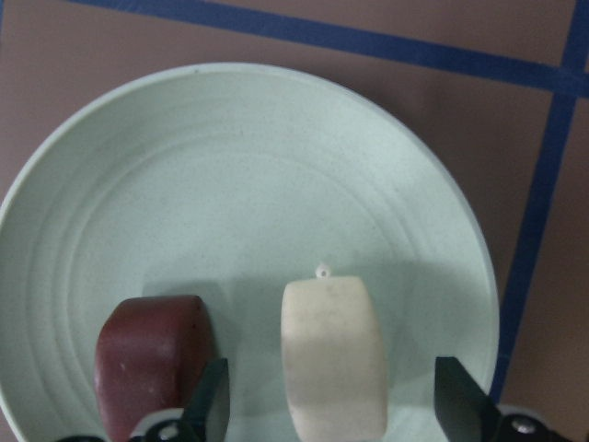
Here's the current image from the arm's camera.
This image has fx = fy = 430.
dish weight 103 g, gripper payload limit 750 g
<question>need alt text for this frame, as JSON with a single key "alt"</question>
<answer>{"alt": "Wrist-camera view of a cream oblong item and a dark red one in a round dish, with gripper fingers at the bottom edge"}</answer>
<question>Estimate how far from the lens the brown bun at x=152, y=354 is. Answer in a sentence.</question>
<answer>Its depth is about 15.1 centimetres.</answer>
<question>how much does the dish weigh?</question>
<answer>103 g</answer>
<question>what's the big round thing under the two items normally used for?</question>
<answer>Serving or holding food</answer>
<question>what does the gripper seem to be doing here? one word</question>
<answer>Grasping</answer>
